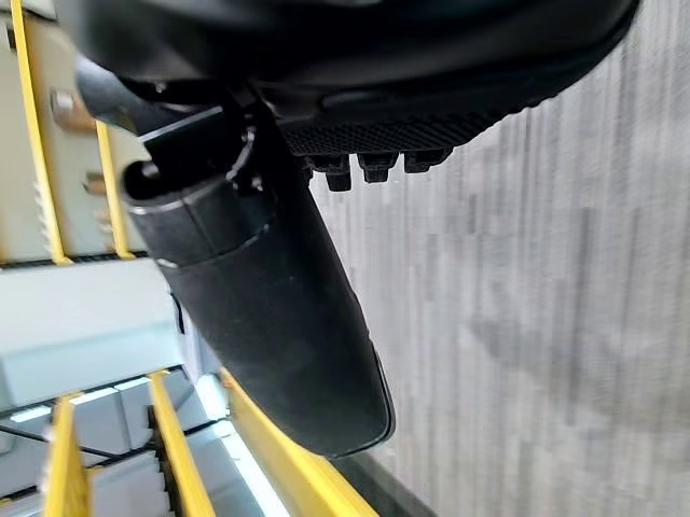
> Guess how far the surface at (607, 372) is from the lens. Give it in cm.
53.1
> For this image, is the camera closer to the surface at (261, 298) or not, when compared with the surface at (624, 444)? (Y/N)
Y.
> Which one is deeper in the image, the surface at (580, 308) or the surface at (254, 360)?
surface at (580, 308)
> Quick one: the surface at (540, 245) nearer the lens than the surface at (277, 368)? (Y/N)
N.
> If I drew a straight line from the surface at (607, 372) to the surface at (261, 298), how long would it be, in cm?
66.7
